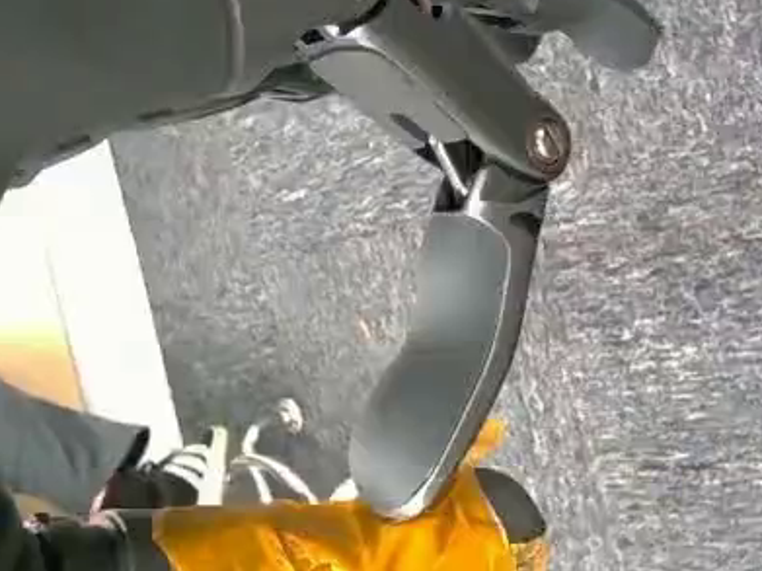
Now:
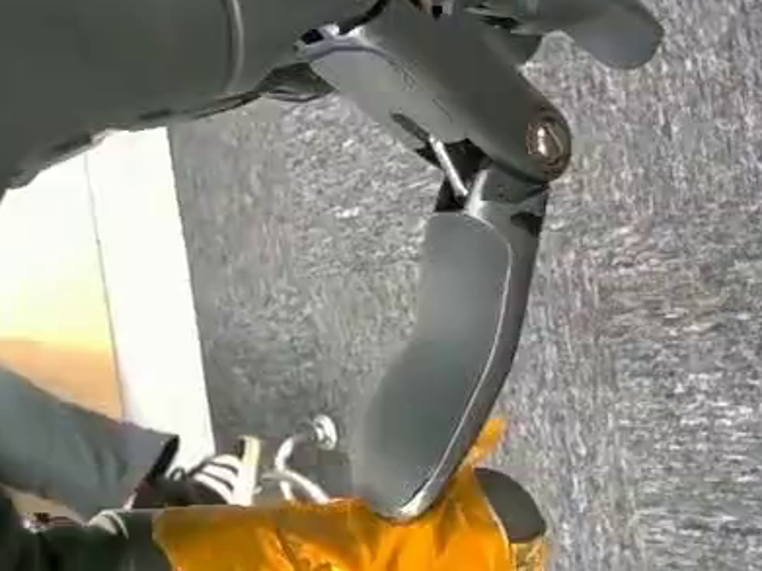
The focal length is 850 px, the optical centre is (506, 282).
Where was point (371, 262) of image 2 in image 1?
[321, 242]
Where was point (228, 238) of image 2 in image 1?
[178, 232]
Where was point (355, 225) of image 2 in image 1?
[302, 207]
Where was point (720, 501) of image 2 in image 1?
[673, 440]
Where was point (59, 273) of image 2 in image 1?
[9, 282]
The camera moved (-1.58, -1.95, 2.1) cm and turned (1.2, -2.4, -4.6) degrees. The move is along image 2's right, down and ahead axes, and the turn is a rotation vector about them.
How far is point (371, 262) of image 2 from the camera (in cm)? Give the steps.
Match in image 1: (321, 242)
Lens distortion: small
Without the rotation = (321, 242) rotated by (-1.2, 2.4, 4.6) degrees = (361, 247)
Shift in y = 247 - 262 = -15 px
Pixels from centre = 247 - 282 = -35 px
Depth = (focal length * move down - pixels from centre * move ahead) / shift = (850 * (-1.95) - (-35) * 2.1) / (-15) = (-1657.5 - (-73.5)) / (-15) = -1584 / (-15) = 105.6 cm
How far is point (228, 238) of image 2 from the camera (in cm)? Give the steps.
Match in image 1: (178, 232)
Lens distortion: small
Without the rotation = (178, 232) rotated by (-1.2, 2.4, 4.6) degrees = (223, 226)
Shift in y = 226 - 238 = -12 px
Pixels from centre = 226 - 282 = -56 px
Depth = (focal length * move down - pixels from centre * move ahead) / shift = (850 * (-1.95) - (-56) * 2.1) / (-12) = (-1657.5 - (-117.6)) / (-12) = -1539.9 / (-12) = 128.3 cm
